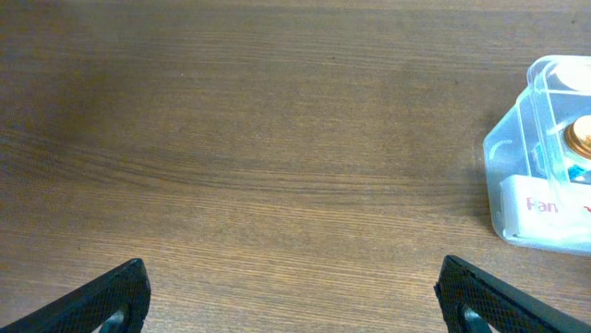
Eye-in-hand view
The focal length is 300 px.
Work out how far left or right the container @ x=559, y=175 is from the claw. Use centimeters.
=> Close to 17.0 cm to the right.
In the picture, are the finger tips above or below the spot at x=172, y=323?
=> In the picture, the finger tips are above the spot at x=172, y=323.
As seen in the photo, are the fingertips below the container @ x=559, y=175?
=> Yes.
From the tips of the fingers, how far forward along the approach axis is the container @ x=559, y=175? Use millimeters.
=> Approximately 99 mm.
